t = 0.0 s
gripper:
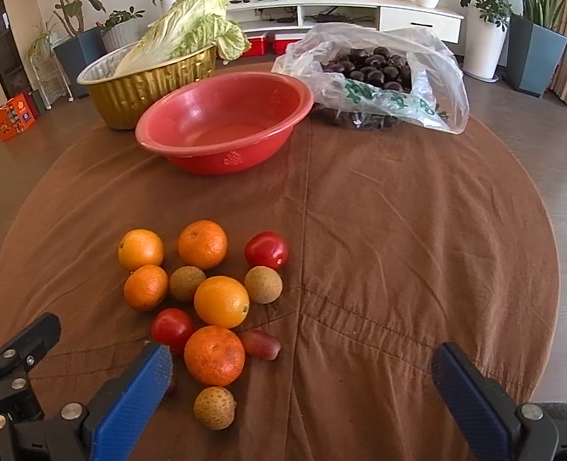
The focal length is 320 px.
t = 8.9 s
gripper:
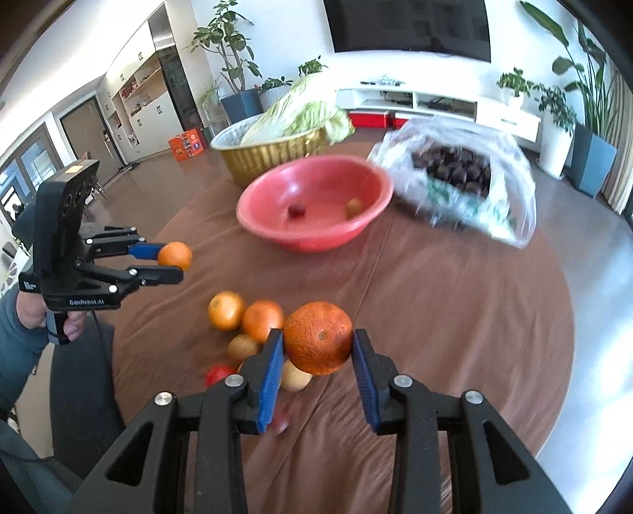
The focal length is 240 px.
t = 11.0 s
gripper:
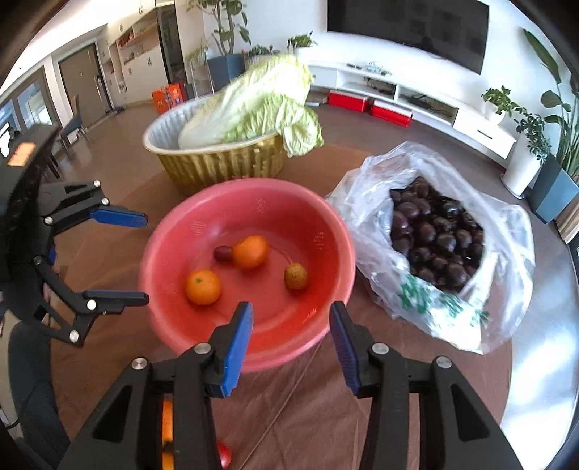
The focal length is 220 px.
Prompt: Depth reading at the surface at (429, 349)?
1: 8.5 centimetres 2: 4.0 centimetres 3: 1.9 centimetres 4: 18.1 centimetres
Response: 4

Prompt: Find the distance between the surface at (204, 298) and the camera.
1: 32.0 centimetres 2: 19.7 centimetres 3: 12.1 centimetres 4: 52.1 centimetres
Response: 2

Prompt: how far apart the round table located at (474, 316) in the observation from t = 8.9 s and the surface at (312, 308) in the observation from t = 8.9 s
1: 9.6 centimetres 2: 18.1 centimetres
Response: 2

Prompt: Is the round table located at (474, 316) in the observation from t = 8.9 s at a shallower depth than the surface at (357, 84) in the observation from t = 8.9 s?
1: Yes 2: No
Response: 1

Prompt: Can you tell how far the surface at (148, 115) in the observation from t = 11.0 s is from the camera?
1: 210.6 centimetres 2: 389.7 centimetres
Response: 1

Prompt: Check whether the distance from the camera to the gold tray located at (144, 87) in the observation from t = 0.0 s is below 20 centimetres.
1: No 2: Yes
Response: 1

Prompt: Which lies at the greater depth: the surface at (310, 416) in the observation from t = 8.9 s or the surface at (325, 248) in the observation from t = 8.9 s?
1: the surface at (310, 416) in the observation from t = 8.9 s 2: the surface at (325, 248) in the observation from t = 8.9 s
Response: 2

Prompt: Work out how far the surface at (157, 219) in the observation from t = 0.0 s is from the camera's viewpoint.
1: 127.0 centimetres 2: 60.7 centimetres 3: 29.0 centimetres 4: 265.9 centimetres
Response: 3

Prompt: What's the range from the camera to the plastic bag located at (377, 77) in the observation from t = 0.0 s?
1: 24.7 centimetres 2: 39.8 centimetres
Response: 2

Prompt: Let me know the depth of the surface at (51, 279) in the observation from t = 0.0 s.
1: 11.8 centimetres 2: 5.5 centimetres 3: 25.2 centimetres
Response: 3

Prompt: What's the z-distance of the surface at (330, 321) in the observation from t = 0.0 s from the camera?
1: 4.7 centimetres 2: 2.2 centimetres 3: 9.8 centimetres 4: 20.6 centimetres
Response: 4

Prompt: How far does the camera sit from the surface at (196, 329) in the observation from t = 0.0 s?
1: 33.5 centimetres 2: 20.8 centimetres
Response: 2

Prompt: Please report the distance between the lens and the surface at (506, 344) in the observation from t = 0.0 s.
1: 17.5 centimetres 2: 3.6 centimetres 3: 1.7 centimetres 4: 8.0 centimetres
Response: 1

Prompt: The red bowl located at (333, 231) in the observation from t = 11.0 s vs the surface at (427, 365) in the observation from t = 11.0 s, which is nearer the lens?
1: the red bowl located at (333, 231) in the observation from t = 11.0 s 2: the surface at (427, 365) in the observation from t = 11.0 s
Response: 2

